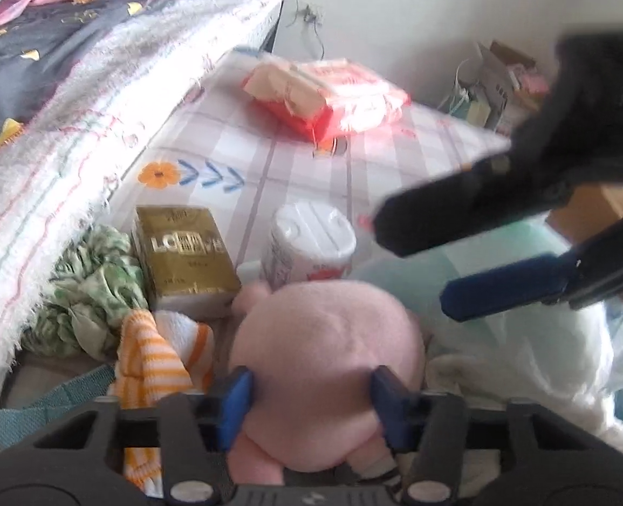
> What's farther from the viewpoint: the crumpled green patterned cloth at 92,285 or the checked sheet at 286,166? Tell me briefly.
The checked sheet, I'd say.
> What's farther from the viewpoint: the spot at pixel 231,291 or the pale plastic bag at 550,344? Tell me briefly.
The spot at pixel 231,291, I'd say.
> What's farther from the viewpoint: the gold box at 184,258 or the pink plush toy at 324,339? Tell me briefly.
The gold box, I'd say.
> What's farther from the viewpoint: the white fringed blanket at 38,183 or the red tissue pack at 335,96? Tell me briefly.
The red tissue pack, I'd say.
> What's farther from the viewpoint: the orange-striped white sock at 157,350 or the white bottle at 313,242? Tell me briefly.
The white bottle, I'd say.
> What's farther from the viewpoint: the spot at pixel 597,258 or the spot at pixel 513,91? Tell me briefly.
The spot at pixel 513,91, I'd say.
